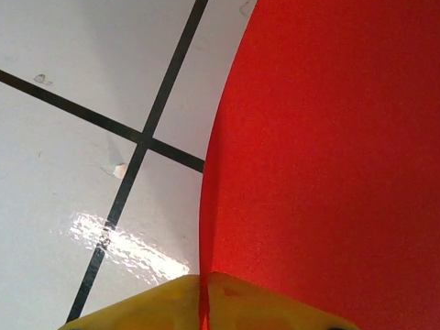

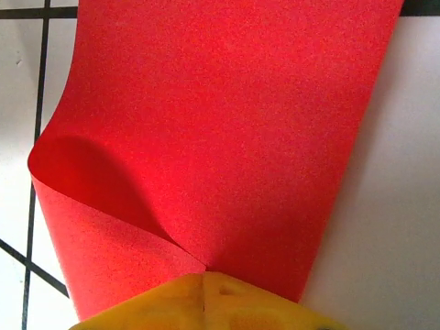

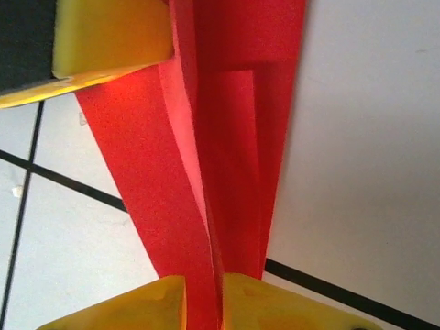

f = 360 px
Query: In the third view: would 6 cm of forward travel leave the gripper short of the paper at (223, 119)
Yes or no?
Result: No.
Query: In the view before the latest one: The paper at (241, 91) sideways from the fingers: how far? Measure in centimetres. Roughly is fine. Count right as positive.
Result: 1
